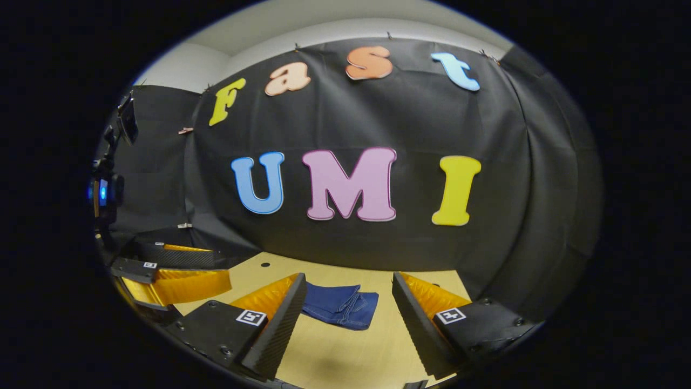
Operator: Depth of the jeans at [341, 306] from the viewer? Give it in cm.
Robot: 48.7
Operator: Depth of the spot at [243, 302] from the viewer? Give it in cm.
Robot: 8.2
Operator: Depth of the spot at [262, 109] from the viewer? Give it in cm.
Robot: 69.2
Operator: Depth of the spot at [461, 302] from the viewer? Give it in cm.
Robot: 7.5
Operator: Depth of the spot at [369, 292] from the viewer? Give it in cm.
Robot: 58.1
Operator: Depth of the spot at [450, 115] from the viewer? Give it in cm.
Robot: 53.7
